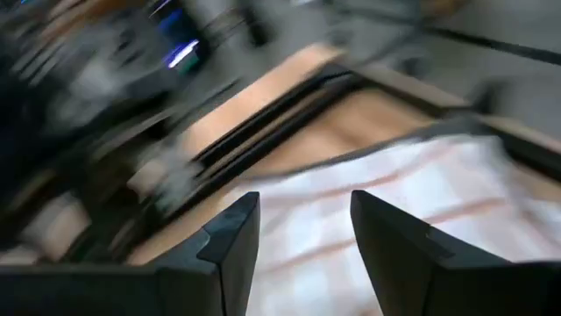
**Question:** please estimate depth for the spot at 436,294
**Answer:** 6cm.

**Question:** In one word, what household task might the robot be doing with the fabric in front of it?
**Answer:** Folding

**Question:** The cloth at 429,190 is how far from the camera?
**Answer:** 24cm.

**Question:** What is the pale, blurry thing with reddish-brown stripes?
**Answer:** It looks like a piece of striped cloth.

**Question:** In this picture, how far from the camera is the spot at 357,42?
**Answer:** 179cm.

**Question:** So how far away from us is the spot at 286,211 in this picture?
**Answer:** 29cm.

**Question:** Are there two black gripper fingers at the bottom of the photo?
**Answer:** Yes, there are two.

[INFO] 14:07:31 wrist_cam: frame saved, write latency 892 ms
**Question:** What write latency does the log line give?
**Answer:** The log line gives a write latency of 892 ms.

